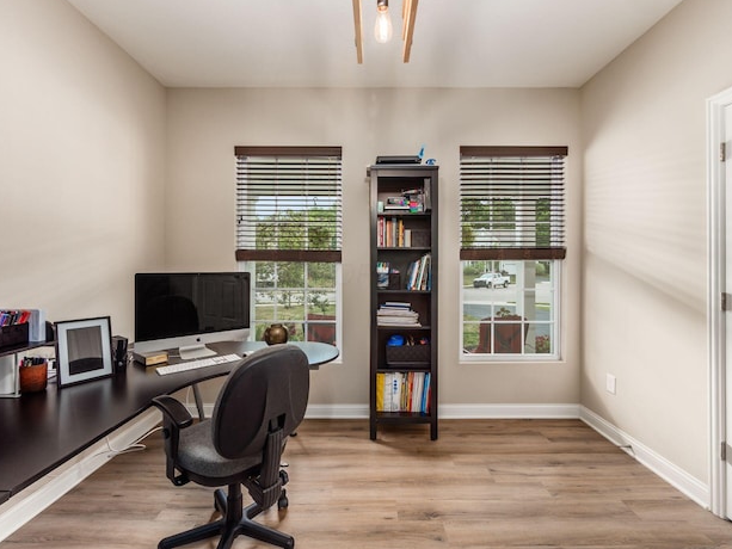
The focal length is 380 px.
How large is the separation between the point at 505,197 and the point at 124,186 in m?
2.91

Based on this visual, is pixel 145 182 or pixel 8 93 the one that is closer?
pixel 8 93

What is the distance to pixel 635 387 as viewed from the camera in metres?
2.58

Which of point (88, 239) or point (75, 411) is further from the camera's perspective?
point (88, 239)

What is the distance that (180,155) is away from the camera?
316cm

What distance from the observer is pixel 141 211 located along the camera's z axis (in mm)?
2861

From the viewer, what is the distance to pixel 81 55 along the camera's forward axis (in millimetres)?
2255

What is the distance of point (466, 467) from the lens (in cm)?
243

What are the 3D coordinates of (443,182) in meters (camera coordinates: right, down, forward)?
(0.64, -0.76, 3.15)

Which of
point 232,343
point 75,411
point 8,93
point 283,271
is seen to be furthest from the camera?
point 283,271

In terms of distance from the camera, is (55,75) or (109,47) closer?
(55,75)

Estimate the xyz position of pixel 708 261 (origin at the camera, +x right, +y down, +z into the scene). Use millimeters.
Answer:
(1813, -66, 2012)

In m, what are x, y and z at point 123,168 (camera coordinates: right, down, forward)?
(-1.69, -0.74, 2.65)

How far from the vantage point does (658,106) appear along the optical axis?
2345 mm

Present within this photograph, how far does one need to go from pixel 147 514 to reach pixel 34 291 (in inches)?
50.7

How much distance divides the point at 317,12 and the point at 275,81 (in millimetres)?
931

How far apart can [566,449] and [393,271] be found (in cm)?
175

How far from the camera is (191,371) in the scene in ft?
6.64

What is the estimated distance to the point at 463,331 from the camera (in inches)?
128

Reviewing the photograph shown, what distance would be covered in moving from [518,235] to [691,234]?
3.94 feet

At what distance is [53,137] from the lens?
2057 mm

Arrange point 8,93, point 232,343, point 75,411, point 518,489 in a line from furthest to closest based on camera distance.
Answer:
point 232,343
point 518,489
point 8,93
point 75,411

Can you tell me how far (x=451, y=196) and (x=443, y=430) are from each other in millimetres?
1871
